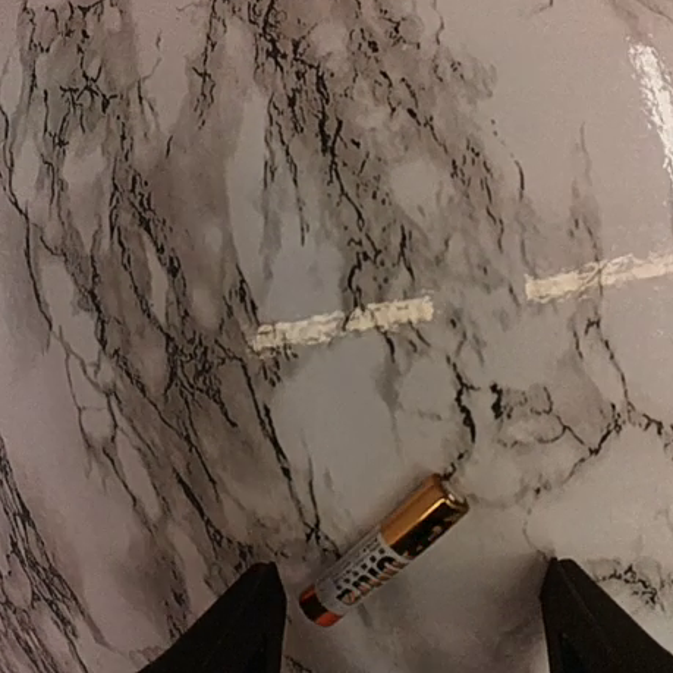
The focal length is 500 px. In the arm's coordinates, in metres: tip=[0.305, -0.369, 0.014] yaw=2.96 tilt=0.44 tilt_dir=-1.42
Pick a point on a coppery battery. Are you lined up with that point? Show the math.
Coppery battery: pixel (433, 510)
Spot straight below the gripper: (417, 575)
Offset right in the image ~ 0.004 m
Offset up in the image ~ 0.018 m
Image right, in the arm's axes = (cos(yaw), sin(yaw)) = (cos(2.96), sin(2.96)) = (-0.984, 0.181)
Image up, in the arm's axes = (-sin(yaw), cos(yaw)) = (-0.181, -0.984)
Move = offset right * image right + offset up * image up = 0.004 * (-0.984, 0.181) + 0.018 * (-0.181, -0.984) = (-0.007, -0.017) m
Target = tip + move = (0.305, -0.369) + (-0.007, -0.017) = (0.298, -0.386) m
Length of the move = sqrt((-0.007)**2 + (-0.017)**2) = 0.018 m
Lined up (within 0.02 m)? 0.018 < 0.02, so yes
